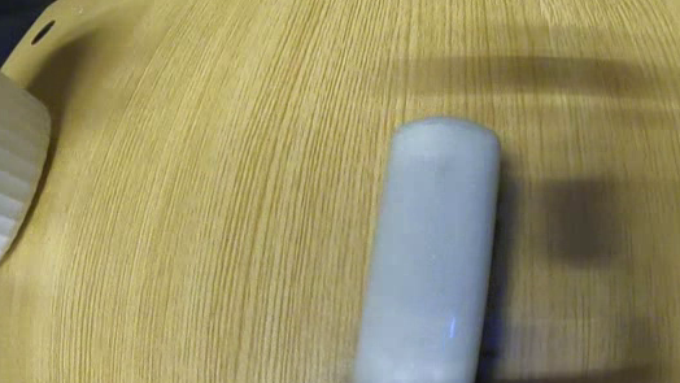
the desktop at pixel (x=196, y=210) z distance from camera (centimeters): 20.7
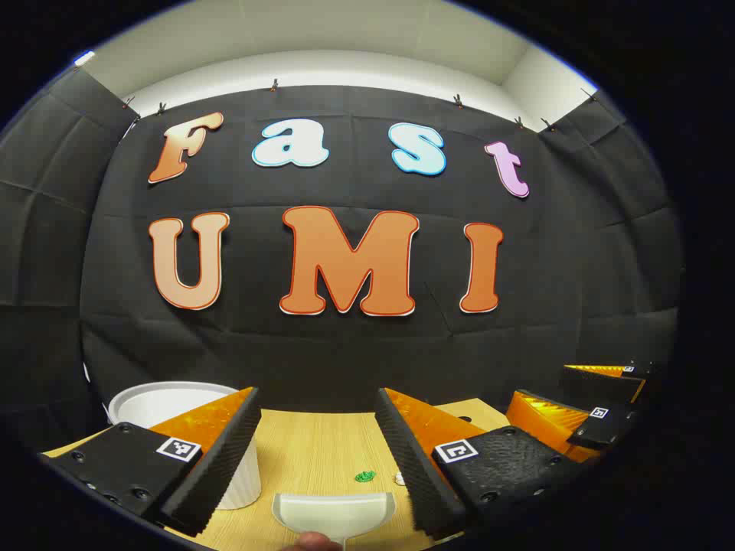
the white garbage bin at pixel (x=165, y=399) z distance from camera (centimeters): 29.5
